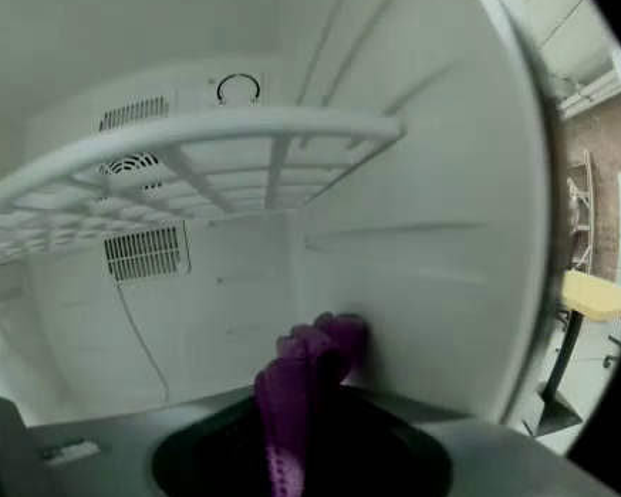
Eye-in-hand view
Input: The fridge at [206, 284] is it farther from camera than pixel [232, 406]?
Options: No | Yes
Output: Yes
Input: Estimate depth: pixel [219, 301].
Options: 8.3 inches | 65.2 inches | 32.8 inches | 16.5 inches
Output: 8.3 inches
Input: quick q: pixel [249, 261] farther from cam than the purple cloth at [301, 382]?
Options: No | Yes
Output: Yes
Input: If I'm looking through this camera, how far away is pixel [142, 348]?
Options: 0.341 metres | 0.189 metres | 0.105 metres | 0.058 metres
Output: 0.189 metres
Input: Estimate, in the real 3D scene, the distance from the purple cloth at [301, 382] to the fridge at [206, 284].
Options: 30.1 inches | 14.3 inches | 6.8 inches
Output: 6.8 inches
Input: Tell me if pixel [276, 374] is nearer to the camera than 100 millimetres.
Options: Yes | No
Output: Yes
